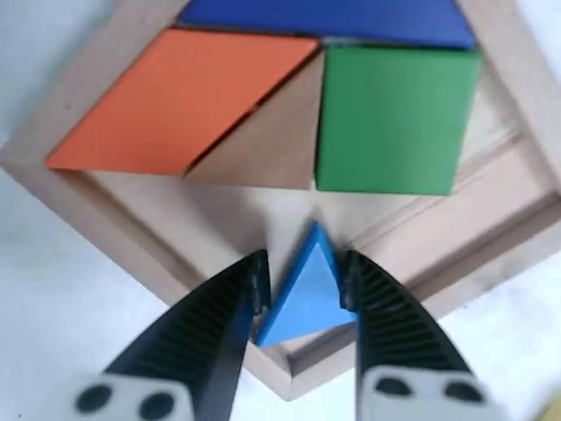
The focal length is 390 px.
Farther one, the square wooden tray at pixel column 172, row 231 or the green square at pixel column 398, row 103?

the square wooden tray

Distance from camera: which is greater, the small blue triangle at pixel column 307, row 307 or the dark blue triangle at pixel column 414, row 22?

the small blue triangle

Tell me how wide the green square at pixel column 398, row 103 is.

0.033 m

